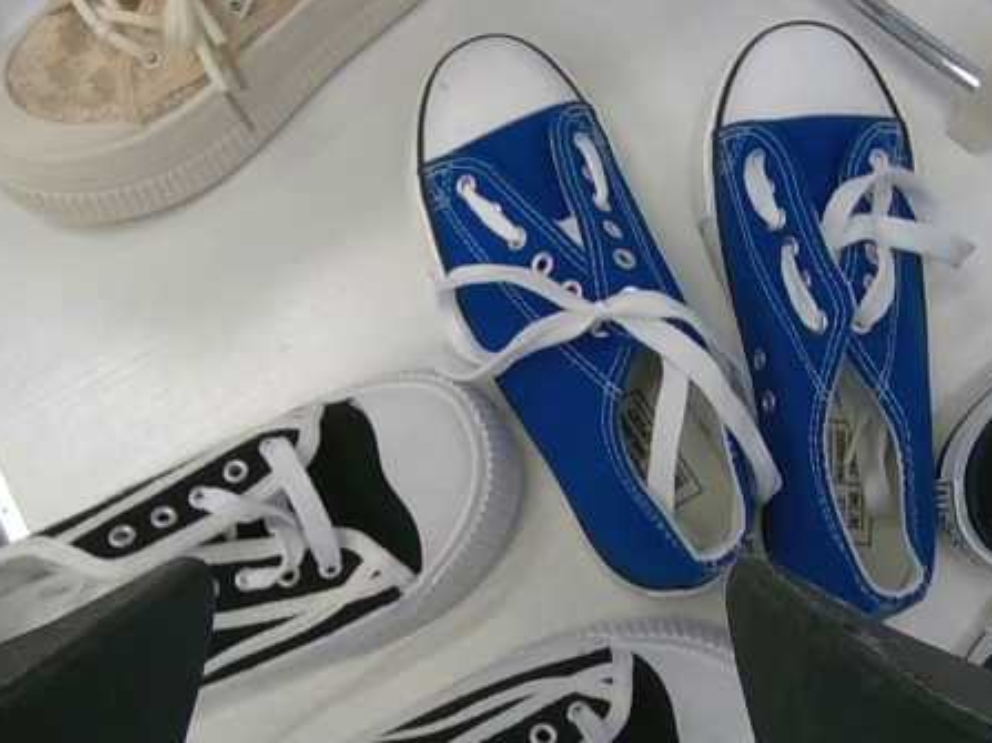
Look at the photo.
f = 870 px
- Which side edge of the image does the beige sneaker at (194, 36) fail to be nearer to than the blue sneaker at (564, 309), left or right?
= right
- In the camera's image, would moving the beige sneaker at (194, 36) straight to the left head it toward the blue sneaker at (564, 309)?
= no
